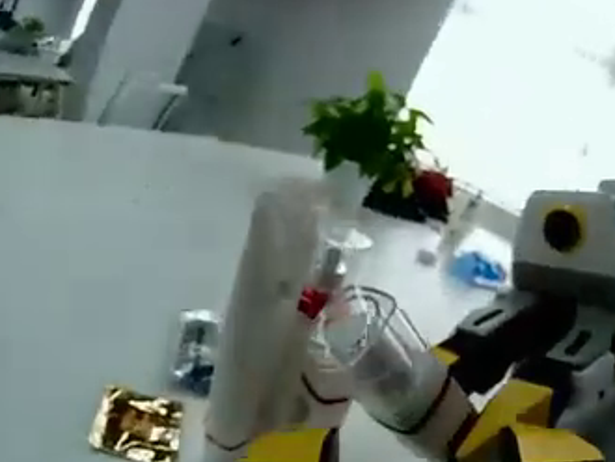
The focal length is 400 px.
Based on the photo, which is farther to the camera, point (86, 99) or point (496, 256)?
point (86, 99)

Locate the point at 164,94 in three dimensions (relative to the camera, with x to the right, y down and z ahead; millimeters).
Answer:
(-531, -483, 1296)

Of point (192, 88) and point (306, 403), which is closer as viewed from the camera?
point (306, 403)

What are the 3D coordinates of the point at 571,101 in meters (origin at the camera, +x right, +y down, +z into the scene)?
(1.498, -0.815, 1.867)

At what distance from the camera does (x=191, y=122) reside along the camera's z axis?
3120 millimetres

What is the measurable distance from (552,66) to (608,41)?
43.5 cm

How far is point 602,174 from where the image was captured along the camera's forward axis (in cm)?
180.2

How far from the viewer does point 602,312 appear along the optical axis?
16.7 centimetres

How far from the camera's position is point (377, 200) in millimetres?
1228

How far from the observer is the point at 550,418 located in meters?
0.13

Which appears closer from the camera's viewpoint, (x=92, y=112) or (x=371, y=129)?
(x=371, y=129)

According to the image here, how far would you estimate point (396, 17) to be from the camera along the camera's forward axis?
2314mm

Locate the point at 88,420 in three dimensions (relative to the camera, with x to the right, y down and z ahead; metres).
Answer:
(-0.162, 0.122, 0.222)

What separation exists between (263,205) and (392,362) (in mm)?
84

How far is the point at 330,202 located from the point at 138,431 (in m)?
0.89

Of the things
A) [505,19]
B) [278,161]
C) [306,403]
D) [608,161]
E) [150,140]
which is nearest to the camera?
[306,403]

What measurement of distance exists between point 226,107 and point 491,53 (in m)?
1.94

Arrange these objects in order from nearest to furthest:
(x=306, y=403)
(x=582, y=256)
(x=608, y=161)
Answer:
1. (x=582, y=256)
2. (x=306, y=403)
3. (x=608, y=161)

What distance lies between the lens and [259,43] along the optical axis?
109.28 inches

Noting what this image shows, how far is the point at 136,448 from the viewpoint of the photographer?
21.8 cm

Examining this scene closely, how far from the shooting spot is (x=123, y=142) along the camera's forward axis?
920 millimetres

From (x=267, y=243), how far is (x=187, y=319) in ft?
0.79

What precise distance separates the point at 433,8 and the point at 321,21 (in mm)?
786
